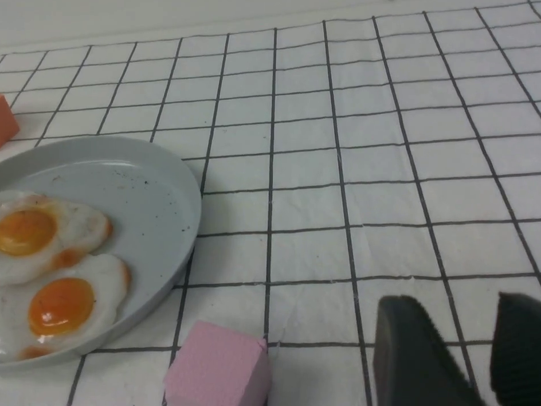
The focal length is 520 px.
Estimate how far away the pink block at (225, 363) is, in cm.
23.1
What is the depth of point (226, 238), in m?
0.32
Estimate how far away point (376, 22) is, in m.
0.51
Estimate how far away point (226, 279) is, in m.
0.30
